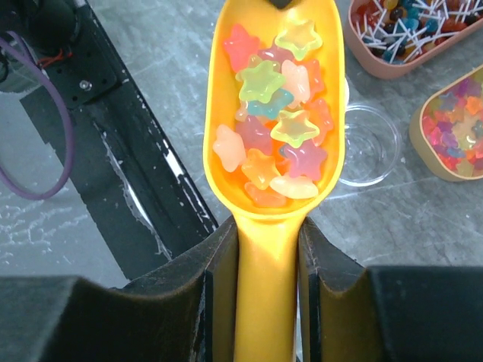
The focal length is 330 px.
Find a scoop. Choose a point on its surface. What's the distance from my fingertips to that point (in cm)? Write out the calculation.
Where the fingertips would meet: at (271, 222), depth ≈ 14.9 cm
Scoop: at (268, 224), depth ≈ 12.3 cm
Ahead = object depth - fingertip depth = 12.3 - 14.9 = -2.6 cm
Right of the fingertips ≈ 0.0 cm
Down from the fingertips ≈ -0.2 cm
Distance = √(ahead² + right² + down²) = √((-2.6)² + 0.0² + (-0.2)²) = 2.6 cm
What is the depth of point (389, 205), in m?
0.383
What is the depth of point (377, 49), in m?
0.383
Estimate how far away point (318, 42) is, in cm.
15.2
